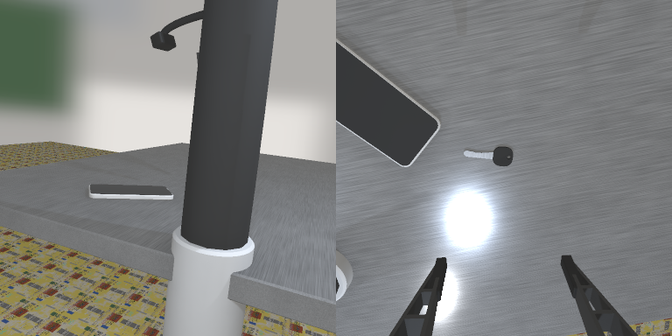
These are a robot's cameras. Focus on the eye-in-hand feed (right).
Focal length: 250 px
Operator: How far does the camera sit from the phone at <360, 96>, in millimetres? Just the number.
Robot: 239
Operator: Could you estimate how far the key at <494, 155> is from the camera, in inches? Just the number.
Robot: 11.0
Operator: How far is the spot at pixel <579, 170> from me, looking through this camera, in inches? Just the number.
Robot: 11.8
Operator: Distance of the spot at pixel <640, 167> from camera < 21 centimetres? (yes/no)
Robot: No.
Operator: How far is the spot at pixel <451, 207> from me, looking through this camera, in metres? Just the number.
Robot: 0.304
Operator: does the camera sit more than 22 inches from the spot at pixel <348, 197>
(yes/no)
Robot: No.
